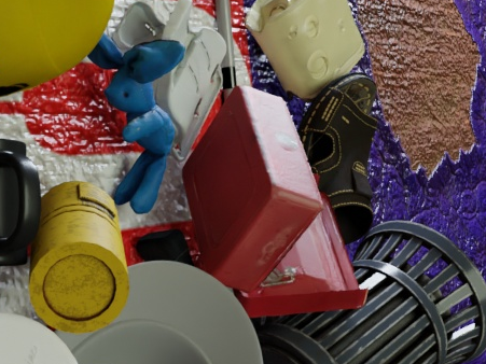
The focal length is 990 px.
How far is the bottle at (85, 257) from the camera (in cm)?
75.2
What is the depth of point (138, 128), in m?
0.82
